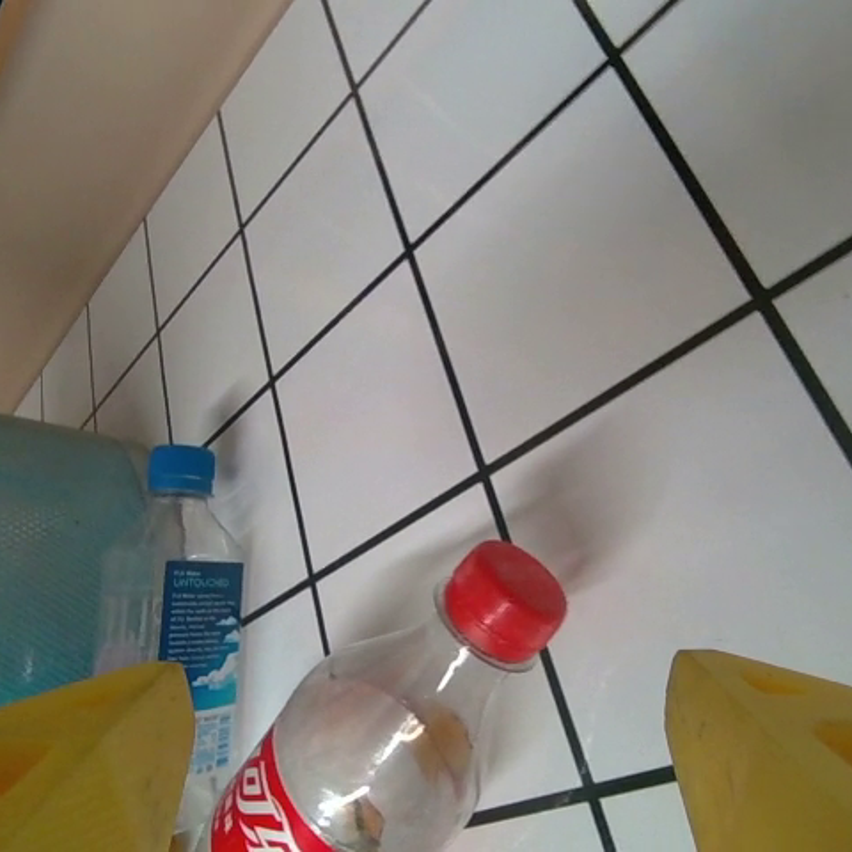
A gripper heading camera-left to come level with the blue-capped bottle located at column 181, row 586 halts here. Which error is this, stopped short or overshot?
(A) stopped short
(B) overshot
(A) stopped short

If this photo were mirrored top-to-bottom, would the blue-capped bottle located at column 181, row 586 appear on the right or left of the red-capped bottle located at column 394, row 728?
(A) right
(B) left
(B) left

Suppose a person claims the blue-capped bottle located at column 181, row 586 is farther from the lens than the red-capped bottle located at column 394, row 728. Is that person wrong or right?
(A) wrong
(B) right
(B) right

